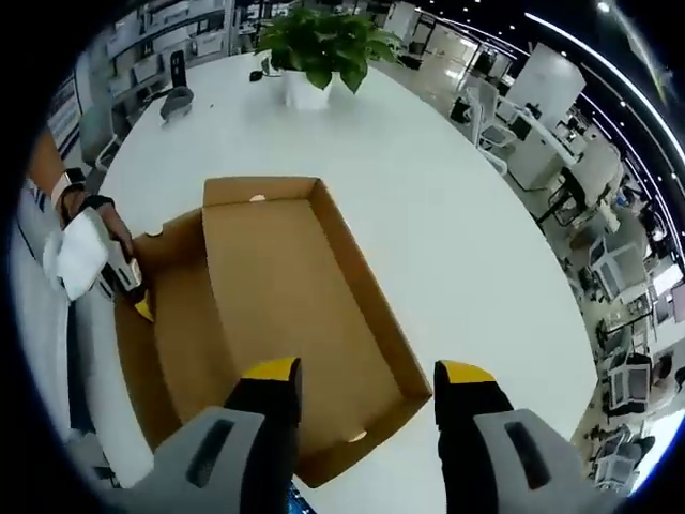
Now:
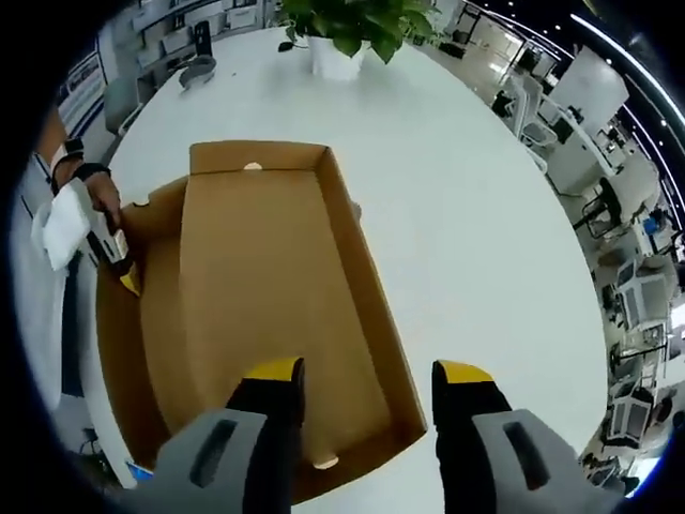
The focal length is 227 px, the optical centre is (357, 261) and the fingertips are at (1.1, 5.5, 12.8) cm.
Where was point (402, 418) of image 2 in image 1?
[412, 392]
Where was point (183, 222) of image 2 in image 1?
[207, 249]
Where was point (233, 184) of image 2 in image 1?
[243, 214]
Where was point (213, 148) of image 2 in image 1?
[223, 182]
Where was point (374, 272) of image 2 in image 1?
[373, 278]
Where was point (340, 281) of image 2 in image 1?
[345, 289]
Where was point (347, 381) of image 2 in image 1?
[362, 369]
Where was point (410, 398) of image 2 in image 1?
[417, 376]
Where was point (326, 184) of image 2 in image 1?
[321, 210]
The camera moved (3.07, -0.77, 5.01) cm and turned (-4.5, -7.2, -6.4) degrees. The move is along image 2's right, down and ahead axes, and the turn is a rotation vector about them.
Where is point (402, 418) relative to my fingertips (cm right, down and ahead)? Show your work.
Same point in image 1: (412, 392)
Lens distortion: too large to triangulate
Depth by eye ≈ 16.3 cm
Right of the camera ≈ 4.0 cm
Down from the camera ≈ 13.9 cm
From the fingertips = (right, down, depth) - fingertips = (4.0, 13.9, 16.3) - (1.1, 5.5, 12.8) = (2.9, 8.4, 3.5) cm
Is that point where the fingertips would close? no
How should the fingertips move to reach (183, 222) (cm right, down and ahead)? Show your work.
Same point in image 1: (207, 249)
Lens distortion: too large to triangulate
Depth by eye ≈ 15.9 cm
Right of the camera ≈ -15.8 cm
Down from the camera ≈ -3.6 cm
From the fingertips = (right, down, depth) - fingertips = (-15.8, -3.6, 15.9) - (1.1, 5.5, 12.8) = (-16.9, -9.1, 3.1) cm
Is that point where the fingertips would close? no
